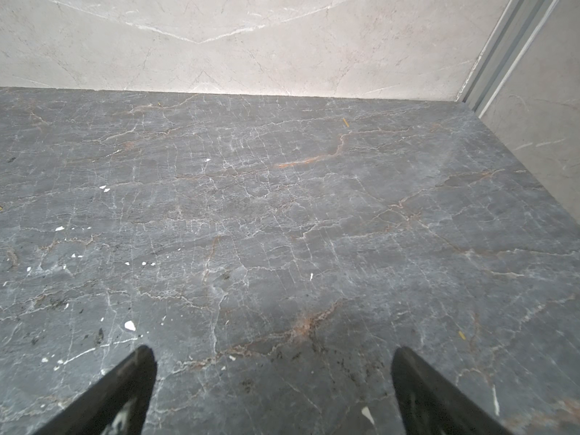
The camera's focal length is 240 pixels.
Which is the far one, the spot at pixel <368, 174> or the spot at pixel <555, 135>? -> the spot at pixel <555, 135>
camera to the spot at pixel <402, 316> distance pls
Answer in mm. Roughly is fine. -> roughly 183 millimetres
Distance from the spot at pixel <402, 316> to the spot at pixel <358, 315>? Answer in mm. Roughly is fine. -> roughly 32 millimetres
